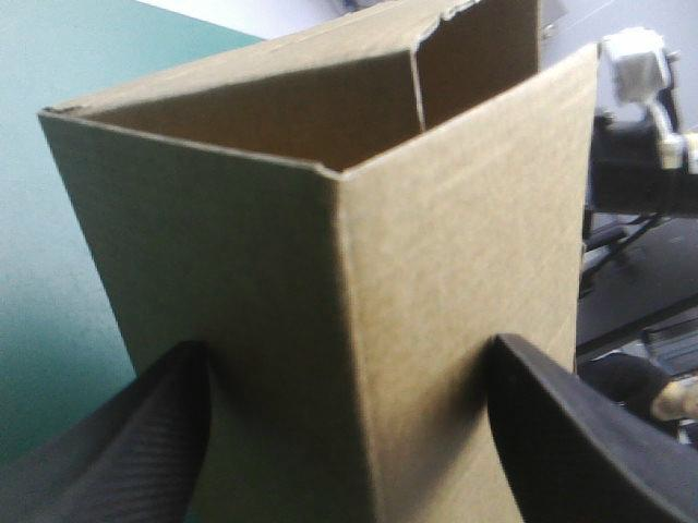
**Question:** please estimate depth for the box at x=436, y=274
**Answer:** 9.3 centimetres.

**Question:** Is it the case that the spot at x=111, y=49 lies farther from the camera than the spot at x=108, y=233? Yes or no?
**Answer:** Yes.

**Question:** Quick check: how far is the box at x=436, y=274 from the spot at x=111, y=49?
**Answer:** 47.4 centimetres.

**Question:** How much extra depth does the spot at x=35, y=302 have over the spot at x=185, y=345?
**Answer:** 21.8 centimetres.

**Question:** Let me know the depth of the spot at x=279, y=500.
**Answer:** 12.6 centimetres.

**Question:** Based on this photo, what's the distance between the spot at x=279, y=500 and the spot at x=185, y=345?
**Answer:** 4.6 centimetres.

